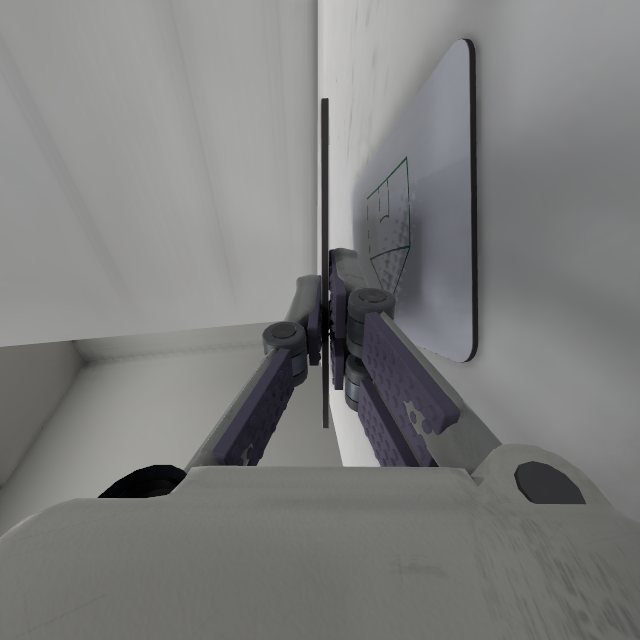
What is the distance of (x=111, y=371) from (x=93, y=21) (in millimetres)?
2649

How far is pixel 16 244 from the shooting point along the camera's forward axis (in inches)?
20.39

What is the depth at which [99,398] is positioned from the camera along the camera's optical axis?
2.19 metres

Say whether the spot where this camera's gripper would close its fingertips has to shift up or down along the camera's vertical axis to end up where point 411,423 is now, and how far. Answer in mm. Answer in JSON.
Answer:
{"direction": "down", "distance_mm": 29}

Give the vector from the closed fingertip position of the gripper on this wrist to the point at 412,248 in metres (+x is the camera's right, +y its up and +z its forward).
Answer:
(0.054, 0.038, 0.044)

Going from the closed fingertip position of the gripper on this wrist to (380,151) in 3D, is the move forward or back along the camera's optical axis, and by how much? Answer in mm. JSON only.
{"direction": "forward", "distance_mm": 80}

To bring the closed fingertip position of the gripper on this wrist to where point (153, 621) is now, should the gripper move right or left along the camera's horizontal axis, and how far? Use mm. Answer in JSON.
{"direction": "left", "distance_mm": 18}

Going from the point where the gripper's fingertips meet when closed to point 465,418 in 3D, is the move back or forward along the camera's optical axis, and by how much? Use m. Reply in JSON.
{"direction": "back", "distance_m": 0.078}

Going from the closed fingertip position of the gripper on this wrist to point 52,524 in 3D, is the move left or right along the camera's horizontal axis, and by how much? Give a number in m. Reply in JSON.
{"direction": "left", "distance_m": 0.035}

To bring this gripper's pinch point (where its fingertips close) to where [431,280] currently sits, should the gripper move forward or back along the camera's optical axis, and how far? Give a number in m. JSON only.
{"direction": "forward", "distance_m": 0.026}

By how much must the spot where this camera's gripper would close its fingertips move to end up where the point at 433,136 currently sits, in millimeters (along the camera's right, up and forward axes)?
(54, 86, 11)

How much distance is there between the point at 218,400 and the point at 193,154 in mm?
2015

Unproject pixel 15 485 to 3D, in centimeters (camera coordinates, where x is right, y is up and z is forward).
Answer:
(-184.0, -100.0, 169.9)

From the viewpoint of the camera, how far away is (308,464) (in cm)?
180.8

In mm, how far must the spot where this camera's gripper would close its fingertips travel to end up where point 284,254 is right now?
508

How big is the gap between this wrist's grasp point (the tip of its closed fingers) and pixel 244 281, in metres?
0.54

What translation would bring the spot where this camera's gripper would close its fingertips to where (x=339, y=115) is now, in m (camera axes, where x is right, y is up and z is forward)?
(0.020, 0.232, 0.198)

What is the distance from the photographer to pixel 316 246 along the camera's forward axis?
61.3cm

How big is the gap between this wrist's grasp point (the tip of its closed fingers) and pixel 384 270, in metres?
0.11

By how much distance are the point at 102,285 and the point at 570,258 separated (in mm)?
737
